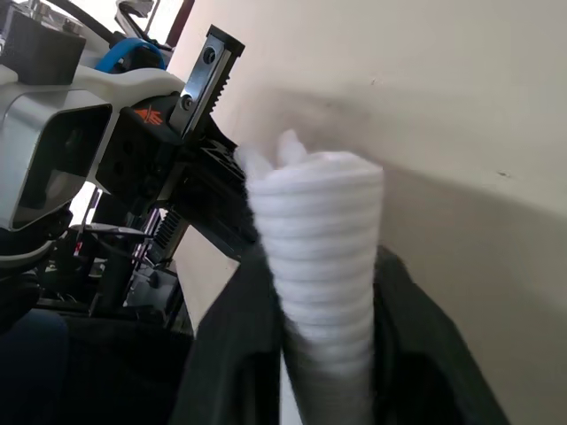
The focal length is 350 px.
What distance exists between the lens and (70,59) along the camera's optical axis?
0.397ft

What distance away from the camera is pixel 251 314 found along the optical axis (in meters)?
0.06

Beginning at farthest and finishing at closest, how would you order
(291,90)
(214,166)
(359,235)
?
(291,90) → (214,166) → (359,235)

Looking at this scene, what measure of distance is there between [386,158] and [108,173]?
0.12 m

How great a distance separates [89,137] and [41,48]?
0.03 metres

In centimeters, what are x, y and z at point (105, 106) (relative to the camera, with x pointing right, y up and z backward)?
(-7.0, 4.1, -13.6)

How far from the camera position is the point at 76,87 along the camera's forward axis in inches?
5.08

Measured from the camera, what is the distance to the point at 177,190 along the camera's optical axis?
0.16 m

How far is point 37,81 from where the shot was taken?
0.368 ft

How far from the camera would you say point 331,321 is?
0.06 m

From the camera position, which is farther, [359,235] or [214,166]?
[214,166]

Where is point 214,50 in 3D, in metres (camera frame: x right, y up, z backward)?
(-0.029, 0.066, -0.142)

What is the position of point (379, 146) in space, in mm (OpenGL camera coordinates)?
(43, 29, -157)

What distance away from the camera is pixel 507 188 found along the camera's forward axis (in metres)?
0.10

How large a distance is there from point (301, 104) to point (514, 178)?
14.9cm

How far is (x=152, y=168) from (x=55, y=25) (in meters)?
0.06

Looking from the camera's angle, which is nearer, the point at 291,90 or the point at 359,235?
the point at 359,235

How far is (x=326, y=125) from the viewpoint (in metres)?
0.20

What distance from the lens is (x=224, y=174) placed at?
0.500 ft

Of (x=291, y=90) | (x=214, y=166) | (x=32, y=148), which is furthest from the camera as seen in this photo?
(x=291, y=90)

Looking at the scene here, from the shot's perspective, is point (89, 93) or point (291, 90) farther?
point (291, 90)

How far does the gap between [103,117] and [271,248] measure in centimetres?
11.1

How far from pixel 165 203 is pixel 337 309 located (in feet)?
0.41
